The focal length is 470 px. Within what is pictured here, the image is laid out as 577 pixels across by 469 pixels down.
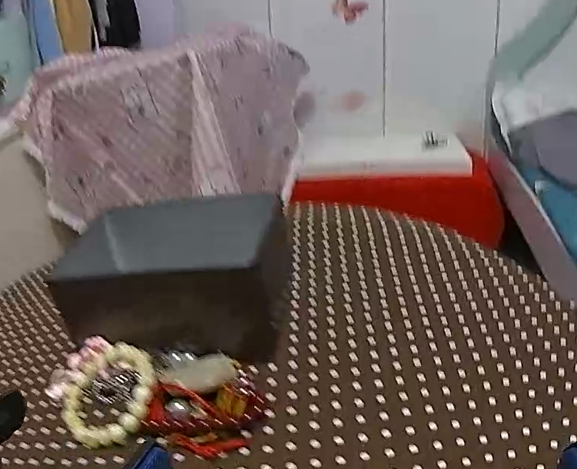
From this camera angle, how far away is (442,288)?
318mm

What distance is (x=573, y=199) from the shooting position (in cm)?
103.0

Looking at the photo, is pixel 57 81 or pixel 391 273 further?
pixel 57 81

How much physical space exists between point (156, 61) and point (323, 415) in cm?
93.9

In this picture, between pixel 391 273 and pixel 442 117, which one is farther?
pixel 442 117

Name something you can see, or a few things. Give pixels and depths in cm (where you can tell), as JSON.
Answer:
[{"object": "green bracelet", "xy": [111, 394]}, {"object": "box", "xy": [181, 273], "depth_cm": 25.6}]

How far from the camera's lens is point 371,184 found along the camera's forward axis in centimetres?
144.3

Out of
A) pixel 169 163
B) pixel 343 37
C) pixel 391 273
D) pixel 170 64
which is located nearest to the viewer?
pixel 391 273

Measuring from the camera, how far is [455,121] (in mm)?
1638

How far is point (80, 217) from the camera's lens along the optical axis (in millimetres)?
1162

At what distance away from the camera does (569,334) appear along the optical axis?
0.839ft

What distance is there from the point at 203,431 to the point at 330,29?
1.58m

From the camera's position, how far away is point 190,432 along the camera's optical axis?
0.741 feet

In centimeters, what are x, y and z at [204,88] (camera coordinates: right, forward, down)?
(-18.4, 97.7, -31.5)

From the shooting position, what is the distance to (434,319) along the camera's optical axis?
28.9cm

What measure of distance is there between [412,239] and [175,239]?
0.634 ft

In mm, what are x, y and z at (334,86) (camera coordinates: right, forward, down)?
(151, 1657, -537)

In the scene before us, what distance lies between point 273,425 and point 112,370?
0.10m
